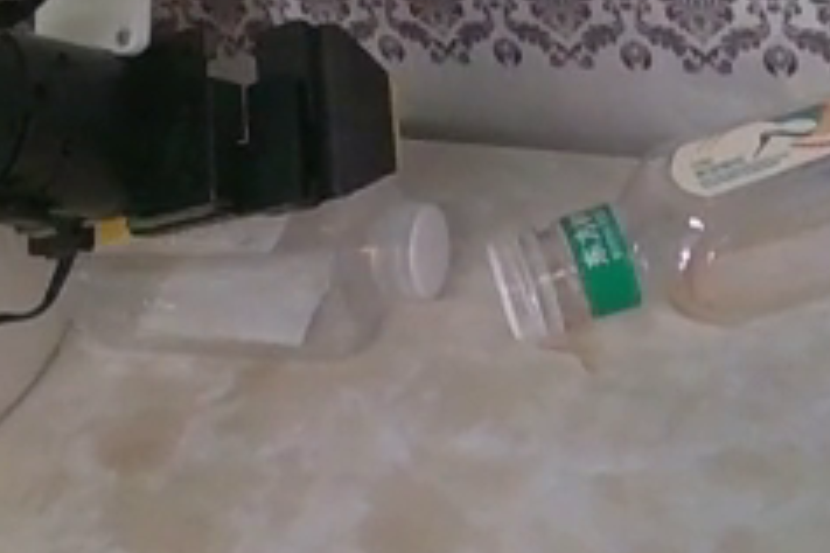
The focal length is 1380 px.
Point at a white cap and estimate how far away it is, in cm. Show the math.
Pixel: (404, 232)
Edge pixels: (409, 204), (409, 299)
Size in pixels = 299 - 204 = 95 px
Real size: about 3.7 cm
Distance from the camera = focal length * real size / size in pixels = 1380 * 3.7 / 95 = 53.7 cm
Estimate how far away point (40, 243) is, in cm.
51.5
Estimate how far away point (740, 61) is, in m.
0.557
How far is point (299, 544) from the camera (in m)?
0.495
